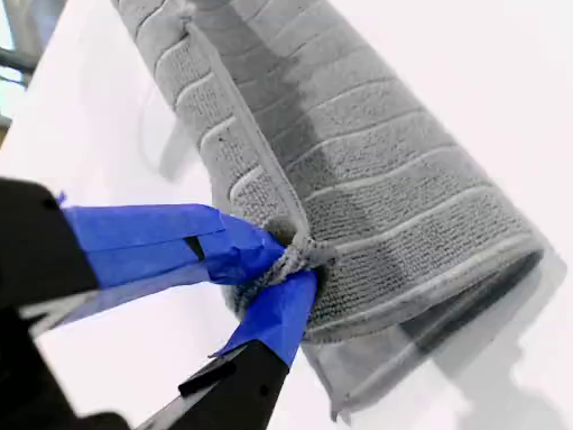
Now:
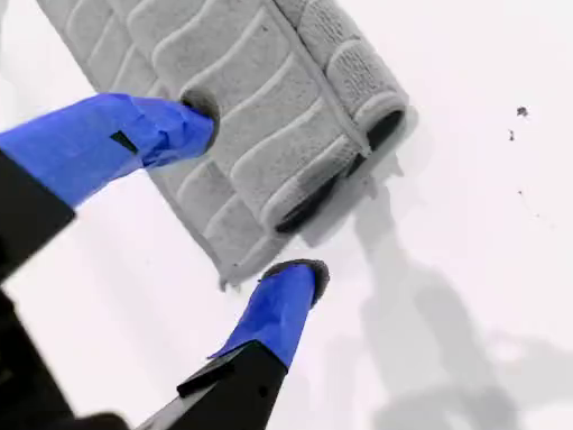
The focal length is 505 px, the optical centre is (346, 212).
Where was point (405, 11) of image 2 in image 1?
[544, 185]
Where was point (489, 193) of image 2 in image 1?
out of view
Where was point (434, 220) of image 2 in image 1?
[572, 391]
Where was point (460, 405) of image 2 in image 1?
out of view
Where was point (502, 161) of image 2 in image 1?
out of view
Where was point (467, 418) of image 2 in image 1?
out of view
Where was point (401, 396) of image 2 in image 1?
out of view
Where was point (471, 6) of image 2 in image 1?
out of view
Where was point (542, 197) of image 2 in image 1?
out of view
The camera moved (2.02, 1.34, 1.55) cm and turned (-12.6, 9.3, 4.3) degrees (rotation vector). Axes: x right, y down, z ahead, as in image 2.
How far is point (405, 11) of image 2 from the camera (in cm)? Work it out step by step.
Same point in image 1: (544, 185)
Lens distortion: small
Corrected for the turn = (544, 185) rotated by (12.6, -9.3, -4.3) degrees = (453, 63)
Parallax in y = 63 - 11 = 52 px
Pixels from centre = 63 - 212 = -149 px
Depth = (focal length × move down - pixels from centre × move ahead) / parallax = (505 × 1.34 - (-149) × 1.55) / 52 = (676.7 - (-230.95)) / 52 = 907.65 / 52 = 17.5 cm
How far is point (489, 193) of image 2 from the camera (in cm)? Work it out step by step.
Same point in image 1: out of view, so can't triangulate
Depth ≈ 17.7 cm
